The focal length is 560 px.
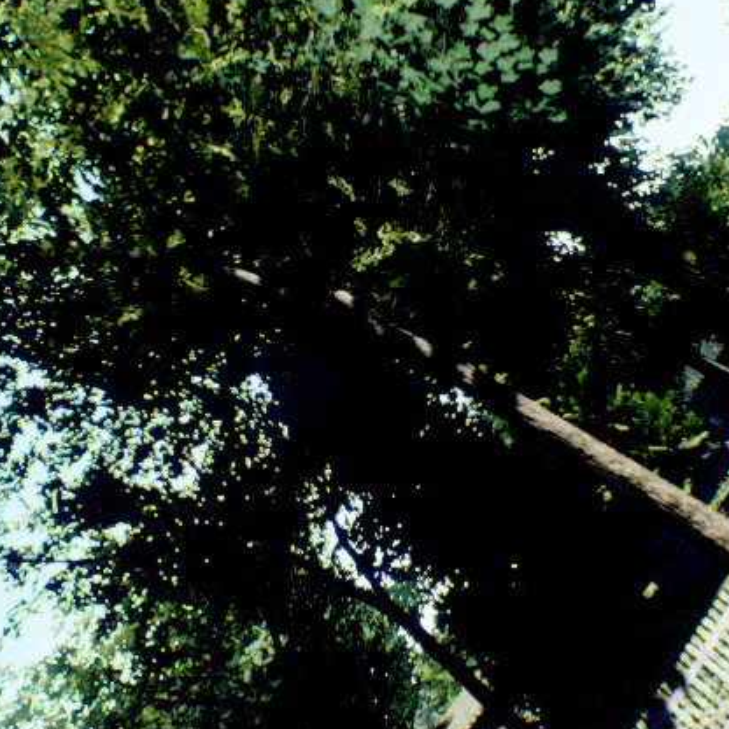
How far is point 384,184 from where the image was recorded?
16293 mm

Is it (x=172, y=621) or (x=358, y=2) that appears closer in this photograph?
(x=358, y=2)

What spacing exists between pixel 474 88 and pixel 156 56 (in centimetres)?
651

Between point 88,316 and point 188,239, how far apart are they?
2501 millimetres

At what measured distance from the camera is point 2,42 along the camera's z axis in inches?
625

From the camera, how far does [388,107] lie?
12.5 meters

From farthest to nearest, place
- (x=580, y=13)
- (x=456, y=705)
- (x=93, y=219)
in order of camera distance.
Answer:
(x=456, y=705) > (x=580, y=13) > (x=93, y=219)

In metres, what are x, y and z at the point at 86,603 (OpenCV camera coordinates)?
(-8.52, 7.25, 18.33)

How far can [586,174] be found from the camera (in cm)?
2337

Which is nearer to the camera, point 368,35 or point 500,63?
point 368,35

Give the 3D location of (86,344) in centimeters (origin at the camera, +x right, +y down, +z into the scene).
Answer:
(-579, -49, 1194)

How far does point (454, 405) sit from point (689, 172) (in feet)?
51.1

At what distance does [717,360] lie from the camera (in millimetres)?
68992

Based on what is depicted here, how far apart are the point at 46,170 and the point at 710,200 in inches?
697

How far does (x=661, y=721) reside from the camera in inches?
389

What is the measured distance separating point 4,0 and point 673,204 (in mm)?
20873

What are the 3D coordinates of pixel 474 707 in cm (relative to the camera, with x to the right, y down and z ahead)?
(972, 2967, 5182)

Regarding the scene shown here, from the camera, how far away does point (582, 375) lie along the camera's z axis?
49.3 metres

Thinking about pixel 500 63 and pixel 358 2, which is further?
pixel 500 63

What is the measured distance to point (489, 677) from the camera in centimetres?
1511

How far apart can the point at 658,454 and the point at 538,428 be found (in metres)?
45.1

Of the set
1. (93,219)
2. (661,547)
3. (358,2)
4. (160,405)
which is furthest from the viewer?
(661,547)

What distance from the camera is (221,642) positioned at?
36.3 metres
